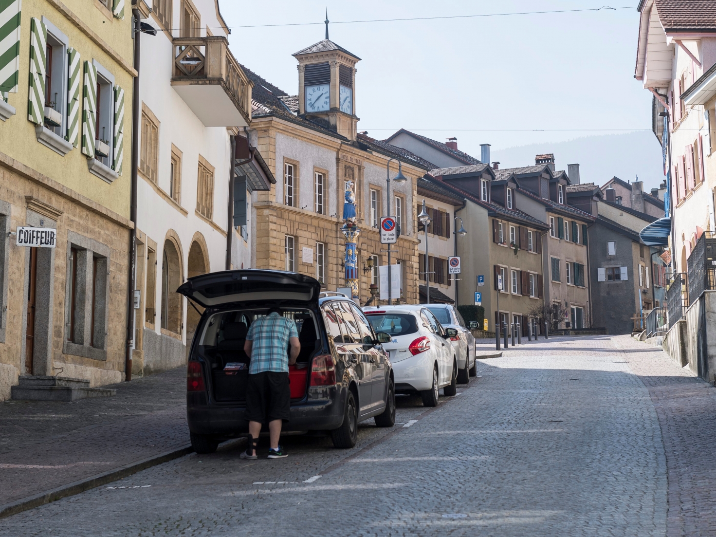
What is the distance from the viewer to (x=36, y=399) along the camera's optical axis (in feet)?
53.8

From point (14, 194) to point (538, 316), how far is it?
56.2 meters

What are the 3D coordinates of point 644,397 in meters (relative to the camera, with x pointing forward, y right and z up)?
(16.87, 4.57, -2.06)

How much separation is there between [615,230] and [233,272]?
70040mm

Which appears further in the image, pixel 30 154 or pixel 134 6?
pixel 134 6

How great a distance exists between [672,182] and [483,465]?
3722cm

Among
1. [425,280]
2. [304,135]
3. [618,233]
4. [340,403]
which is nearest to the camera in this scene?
[340,403]

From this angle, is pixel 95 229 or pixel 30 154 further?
pixel 95 229

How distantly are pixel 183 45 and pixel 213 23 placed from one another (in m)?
5.84

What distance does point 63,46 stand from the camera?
18.6 meters

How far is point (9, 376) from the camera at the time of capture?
639 inches

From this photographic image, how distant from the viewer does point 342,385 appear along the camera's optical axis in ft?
37.3

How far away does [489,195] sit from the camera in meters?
68.3

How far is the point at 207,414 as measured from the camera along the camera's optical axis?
11.2 m

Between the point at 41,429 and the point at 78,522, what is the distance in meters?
5.83

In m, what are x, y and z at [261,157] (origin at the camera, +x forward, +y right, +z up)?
(36.77, -3.35, 3.82)

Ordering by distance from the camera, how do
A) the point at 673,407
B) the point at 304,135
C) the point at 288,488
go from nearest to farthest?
the point at 288,488 → the point at 673,407 → the point at 304,135

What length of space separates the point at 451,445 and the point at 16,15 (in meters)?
9.63

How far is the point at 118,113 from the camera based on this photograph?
21.3m

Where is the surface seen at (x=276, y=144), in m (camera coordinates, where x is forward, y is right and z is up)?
(44.62, -3.41, 5.18)

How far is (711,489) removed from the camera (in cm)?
864

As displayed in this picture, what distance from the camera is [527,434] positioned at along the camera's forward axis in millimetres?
12367
